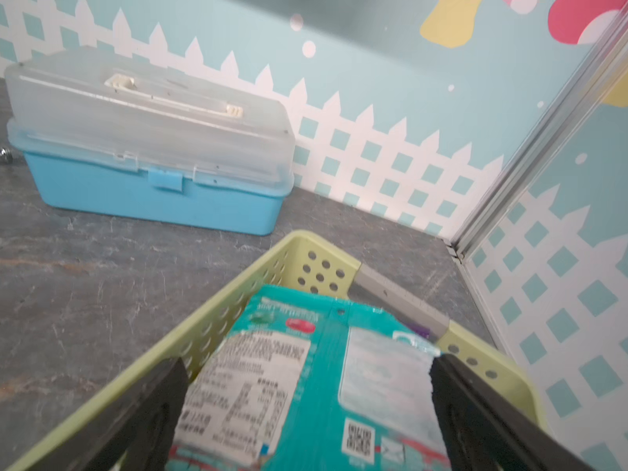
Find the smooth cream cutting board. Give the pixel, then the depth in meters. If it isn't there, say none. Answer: none
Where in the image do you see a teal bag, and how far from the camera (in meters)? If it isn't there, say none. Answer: (324, 346), 0.15 m
